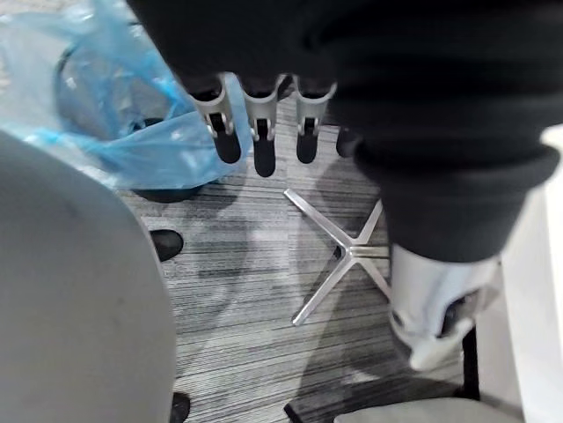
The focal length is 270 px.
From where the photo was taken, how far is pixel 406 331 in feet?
0.240

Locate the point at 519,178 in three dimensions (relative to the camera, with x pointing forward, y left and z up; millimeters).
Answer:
(45, -39, 7)

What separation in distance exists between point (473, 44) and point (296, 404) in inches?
29.22

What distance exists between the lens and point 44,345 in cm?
8.6

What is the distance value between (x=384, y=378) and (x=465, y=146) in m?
0.843

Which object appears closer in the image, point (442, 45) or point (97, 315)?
point (442, 45)

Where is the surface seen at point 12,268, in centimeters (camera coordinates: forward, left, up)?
(8.5, 8.9, -1.6)

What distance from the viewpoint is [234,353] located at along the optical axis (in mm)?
577

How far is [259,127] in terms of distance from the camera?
14.6 cm

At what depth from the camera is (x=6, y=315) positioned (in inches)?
3.10

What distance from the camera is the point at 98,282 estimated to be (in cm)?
11.4

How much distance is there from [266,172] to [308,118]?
4.6cm

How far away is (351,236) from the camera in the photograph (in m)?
0.725

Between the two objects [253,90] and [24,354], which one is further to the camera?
[253,90]

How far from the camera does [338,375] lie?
0.670 m

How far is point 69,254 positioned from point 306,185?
60.4 centimetres

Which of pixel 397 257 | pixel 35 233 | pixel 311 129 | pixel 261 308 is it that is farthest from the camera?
pixel 261 308
